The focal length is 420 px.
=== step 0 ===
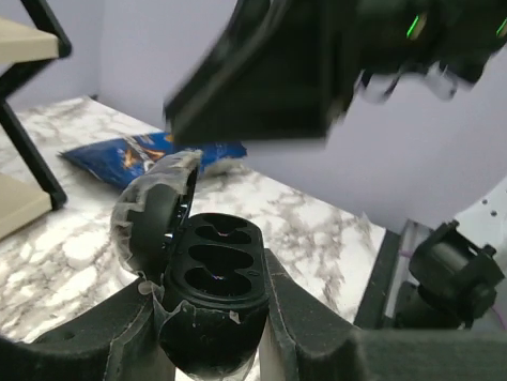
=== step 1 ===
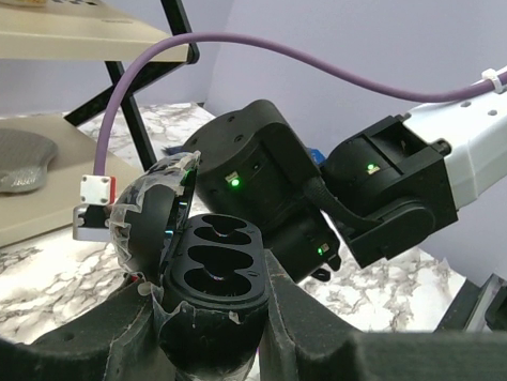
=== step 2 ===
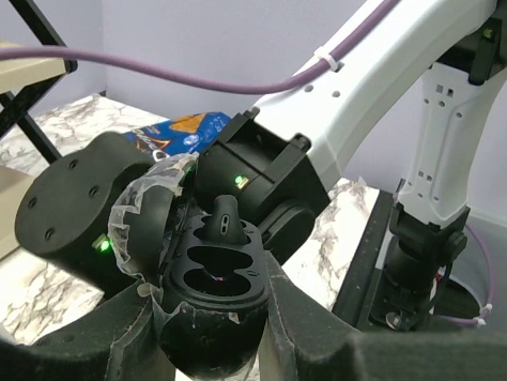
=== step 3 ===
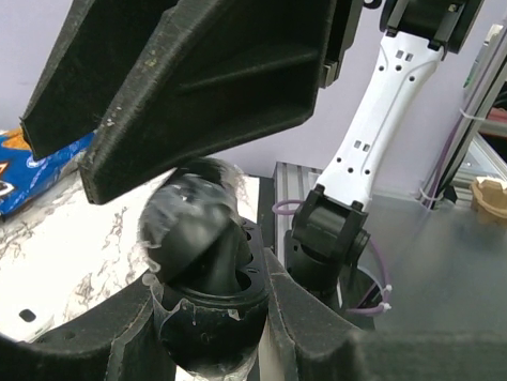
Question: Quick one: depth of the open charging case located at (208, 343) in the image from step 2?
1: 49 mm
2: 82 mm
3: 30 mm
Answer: 2

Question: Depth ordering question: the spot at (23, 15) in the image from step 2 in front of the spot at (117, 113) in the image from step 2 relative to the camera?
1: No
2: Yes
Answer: 2

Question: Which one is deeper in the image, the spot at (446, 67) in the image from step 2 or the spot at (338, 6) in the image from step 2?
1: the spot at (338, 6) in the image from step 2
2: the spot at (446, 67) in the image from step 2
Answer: 1

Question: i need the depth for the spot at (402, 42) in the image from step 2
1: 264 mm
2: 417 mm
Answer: 1

